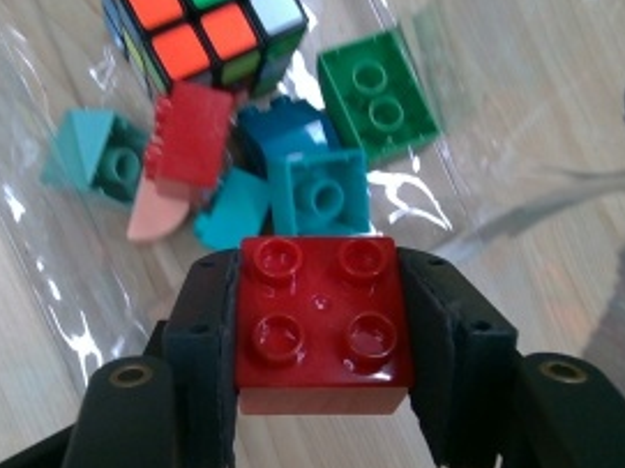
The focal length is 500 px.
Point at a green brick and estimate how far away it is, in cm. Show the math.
Pixel: (381, 95)
Edge pixels: (353, 42), (396, 154)
Apparent span = sqrt((396 - 353)^2 + (154 - 42)^2) = 120 px
Actual span ≈ 4.7 cm
Distance = focal length * actual span / apparent span = 500 * 4.7 / 120 = 19.6 cm
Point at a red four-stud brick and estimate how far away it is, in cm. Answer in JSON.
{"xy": [319, 323], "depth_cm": 8.7}
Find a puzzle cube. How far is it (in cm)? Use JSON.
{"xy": [199, 24], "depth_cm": 16.5}
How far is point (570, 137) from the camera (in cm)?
26.2
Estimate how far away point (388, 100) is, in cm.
19.2
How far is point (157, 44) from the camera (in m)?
0.162
